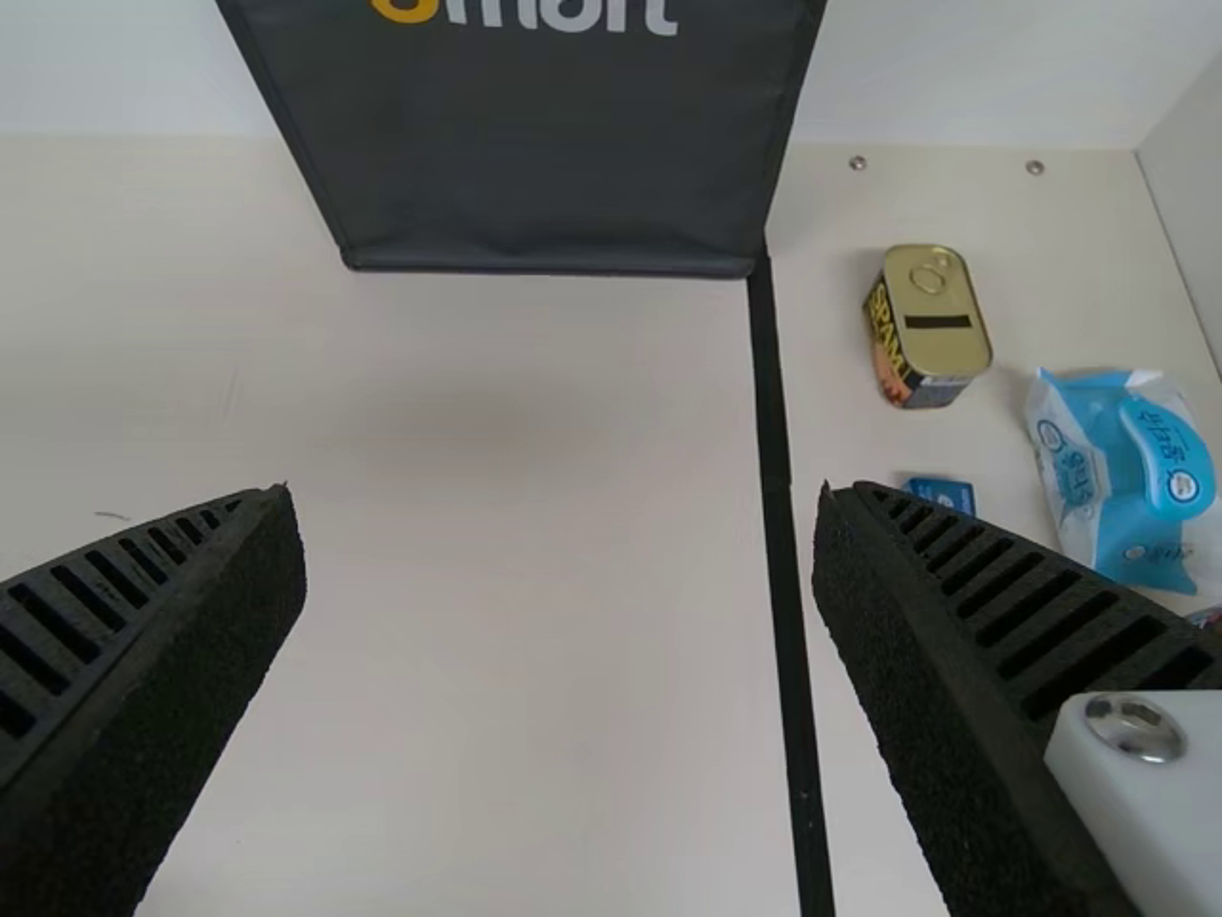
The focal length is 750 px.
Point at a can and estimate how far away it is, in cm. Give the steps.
Location: (923, 310)
Edges: (904, 244), (944, 406)
Span in pixels = sqrt((944 - 904)**2 + (406 - 244)**2) = 167 px
Physical span ~ 11.1 cm
Distance = focal length * physical span / span in pixels = 750 * 11.1 / 167 = 49.9 cm
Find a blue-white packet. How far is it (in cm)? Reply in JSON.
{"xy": [1127, 469], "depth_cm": 41.8}
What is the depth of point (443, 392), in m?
0.491
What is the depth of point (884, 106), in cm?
56.4
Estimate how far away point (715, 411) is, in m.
0.490
